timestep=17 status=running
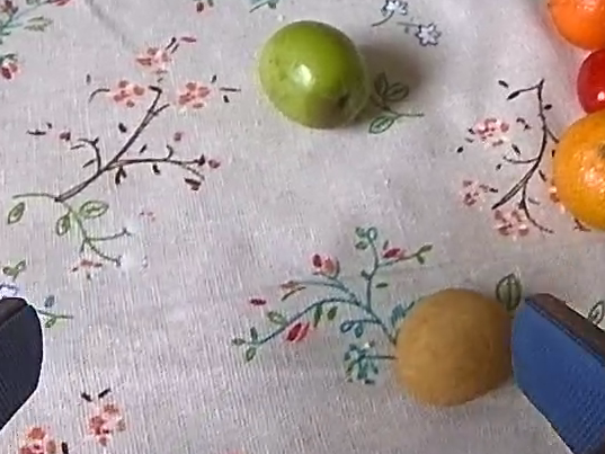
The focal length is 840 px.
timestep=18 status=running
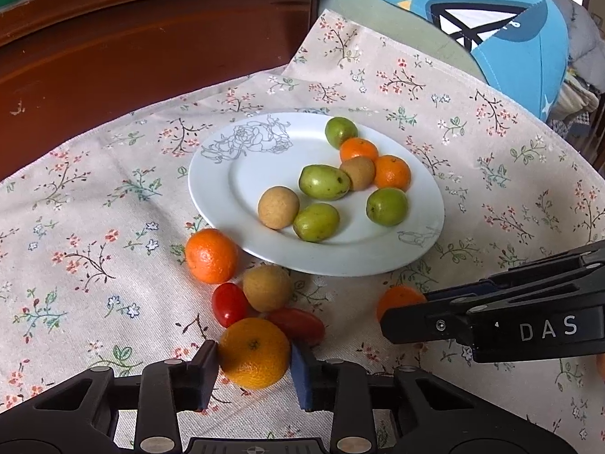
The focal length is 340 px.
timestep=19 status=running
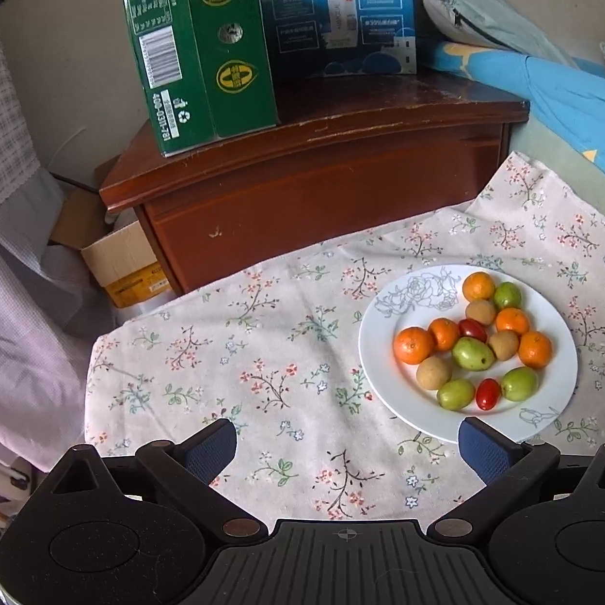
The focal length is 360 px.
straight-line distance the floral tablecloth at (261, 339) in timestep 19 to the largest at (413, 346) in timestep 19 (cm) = 15.1
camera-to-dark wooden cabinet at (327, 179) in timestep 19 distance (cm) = 36.5
